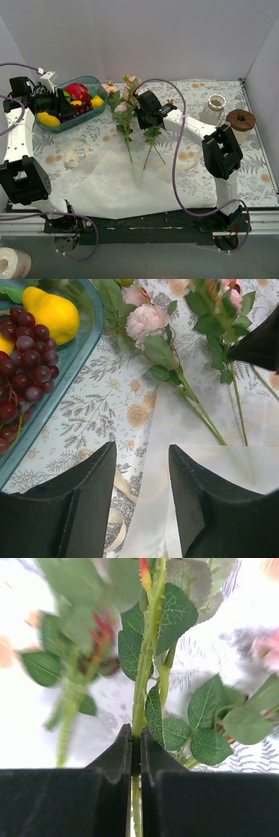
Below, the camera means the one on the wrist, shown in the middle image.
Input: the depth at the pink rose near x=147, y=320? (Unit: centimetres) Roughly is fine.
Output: Approximately 35 cm
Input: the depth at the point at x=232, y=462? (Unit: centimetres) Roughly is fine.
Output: Approximately 45 cm
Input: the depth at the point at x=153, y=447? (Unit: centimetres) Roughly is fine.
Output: Approximately 40 cm
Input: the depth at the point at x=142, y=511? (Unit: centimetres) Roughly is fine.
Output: Approximately 38 cm
